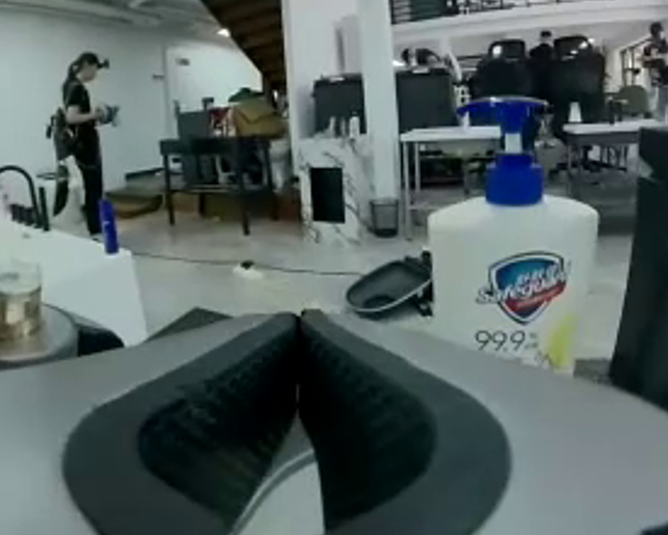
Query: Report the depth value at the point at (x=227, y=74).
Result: 493.1 cm
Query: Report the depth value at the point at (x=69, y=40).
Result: 327.7 cm
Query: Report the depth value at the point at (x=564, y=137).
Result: 255.1 cm
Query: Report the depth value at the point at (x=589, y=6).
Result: 563.9 cm
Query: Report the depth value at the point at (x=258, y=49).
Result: 408.3 cm
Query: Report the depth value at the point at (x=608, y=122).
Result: 236.4 cm
